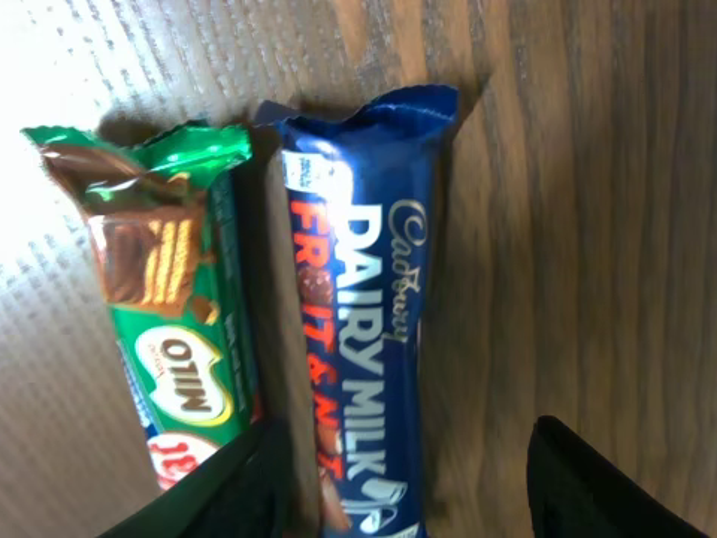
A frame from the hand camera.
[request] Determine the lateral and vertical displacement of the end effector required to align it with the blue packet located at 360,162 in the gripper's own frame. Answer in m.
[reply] It's 0.008 m to the left and 0.049 m up in the gripper's frame.
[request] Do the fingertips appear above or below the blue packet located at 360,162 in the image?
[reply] In the image, the fingertips are below the blue packet located at 360,162.
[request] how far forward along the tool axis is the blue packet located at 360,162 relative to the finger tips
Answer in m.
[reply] Roughly 0.024 m ahead of the tips.
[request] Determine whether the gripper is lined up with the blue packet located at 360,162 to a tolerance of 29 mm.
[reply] no
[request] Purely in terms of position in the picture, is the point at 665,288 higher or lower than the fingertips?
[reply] The point at 665,288 is higher in the picture.
